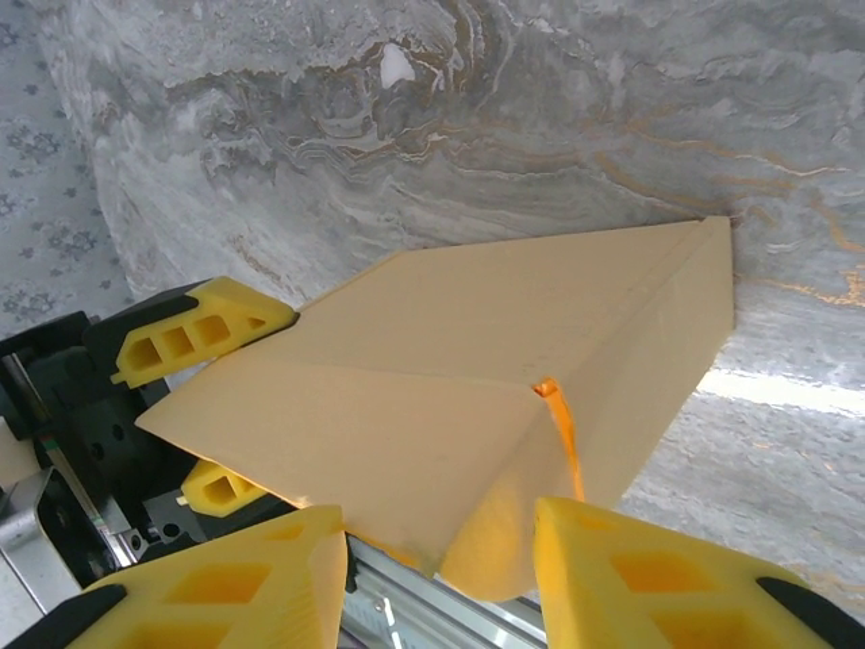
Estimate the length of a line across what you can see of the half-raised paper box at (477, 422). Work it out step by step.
Real span ~ 13.3 cm
Edges: (199, 454), (683, 400)
Apparent span = sqrt((683 - 199)**2 + (454 - 400)**2) = 487 px
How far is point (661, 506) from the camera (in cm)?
21.8
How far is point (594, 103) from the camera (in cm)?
18.0
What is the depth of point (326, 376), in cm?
15.1
